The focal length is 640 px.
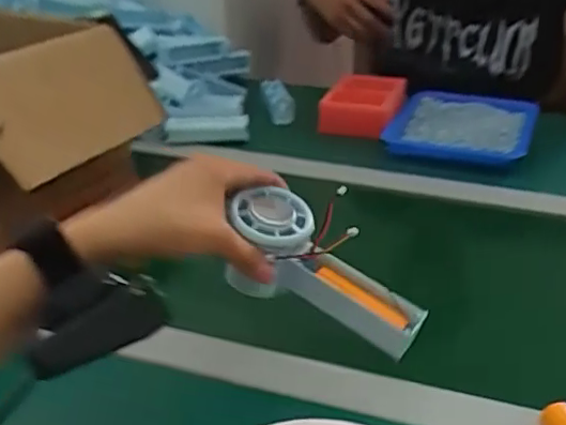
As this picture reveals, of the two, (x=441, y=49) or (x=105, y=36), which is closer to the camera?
(x=105, y=36)

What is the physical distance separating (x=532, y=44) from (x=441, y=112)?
0.27 meters

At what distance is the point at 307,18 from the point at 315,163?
53.3 centimetres

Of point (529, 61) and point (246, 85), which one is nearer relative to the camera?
point (246, 85)

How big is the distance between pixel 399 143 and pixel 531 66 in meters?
0.43

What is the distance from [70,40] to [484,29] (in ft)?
2.30

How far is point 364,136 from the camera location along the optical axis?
846mm

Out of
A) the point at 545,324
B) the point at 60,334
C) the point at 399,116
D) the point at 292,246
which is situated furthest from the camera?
the point at 545,324

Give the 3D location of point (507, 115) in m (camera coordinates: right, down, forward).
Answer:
(0.310, -0.133, 0.879)

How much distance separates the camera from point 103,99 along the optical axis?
0.67 m

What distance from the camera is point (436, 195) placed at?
729 millimetres

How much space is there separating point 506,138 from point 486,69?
339mm

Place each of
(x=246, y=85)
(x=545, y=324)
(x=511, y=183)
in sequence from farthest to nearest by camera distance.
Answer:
(x=545, y=324) → (x=246, y=85) → (x=511, y=183)

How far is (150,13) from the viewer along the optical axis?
1.04 metres

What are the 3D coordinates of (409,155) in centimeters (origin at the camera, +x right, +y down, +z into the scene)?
(15.5, -6.8, 78.4)

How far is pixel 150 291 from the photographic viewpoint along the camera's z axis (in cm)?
34.4

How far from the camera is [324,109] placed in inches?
33.51

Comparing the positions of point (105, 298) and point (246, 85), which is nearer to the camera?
point (105, 298)

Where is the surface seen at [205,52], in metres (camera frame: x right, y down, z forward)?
(-0.110, -0.230, 1.004)

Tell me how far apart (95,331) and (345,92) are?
0.65 metres

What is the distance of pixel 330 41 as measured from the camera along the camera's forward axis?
123.3cm

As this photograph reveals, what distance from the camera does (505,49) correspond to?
1.06 meters

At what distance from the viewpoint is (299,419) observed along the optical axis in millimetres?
385
